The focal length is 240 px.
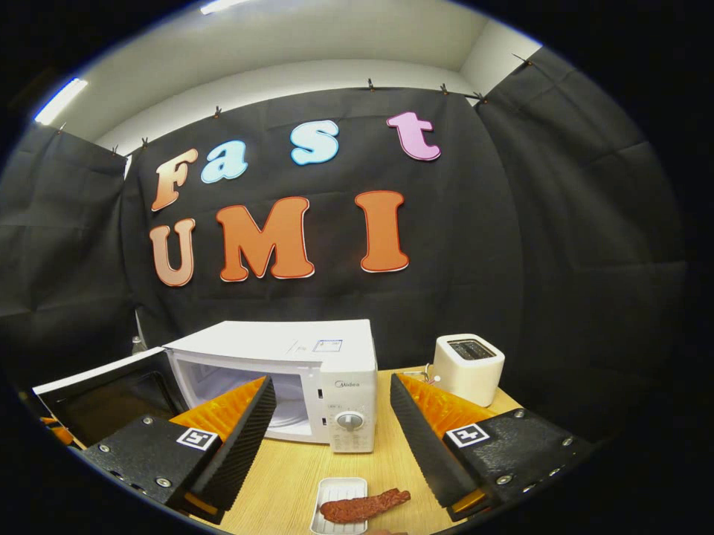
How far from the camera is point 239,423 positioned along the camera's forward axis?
0.077 m

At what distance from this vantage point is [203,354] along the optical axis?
33.7 centimetres

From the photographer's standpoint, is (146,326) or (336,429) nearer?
(336,429)

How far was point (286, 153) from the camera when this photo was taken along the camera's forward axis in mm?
791

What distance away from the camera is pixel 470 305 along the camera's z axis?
78.0 cm

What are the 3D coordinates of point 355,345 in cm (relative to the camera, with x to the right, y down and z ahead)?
(0.0, 15.6, 39.8)

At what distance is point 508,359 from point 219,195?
4.579 ft

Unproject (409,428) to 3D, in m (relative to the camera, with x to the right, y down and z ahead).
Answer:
(0.031, 0.096, 0.098)

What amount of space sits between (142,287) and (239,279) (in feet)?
1.581

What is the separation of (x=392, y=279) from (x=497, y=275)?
0.409 metres

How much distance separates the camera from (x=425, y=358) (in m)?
0.779

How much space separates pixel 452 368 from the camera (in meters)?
0.449

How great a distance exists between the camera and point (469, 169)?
795mm

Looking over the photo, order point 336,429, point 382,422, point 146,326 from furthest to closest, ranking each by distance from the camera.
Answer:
1. point 146,326
2. point 382,422
3. point 336,429

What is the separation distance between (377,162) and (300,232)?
406mm

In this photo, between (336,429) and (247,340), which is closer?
(336,429)

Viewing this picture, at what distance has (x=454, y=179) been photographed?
0.793 meters

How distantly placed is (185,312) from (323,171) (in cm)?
84.4

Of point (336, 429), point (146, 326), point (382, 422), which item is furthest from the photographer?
point (146, 326)

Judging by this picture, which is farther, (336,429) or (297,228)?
(297,228)

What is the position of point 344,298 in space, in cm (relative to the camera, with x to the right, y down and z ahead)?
(-4.0, 11.6, 78.2)

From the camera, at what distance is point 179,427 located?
56mm

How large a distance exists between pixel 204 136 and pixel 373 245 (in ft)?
3.186
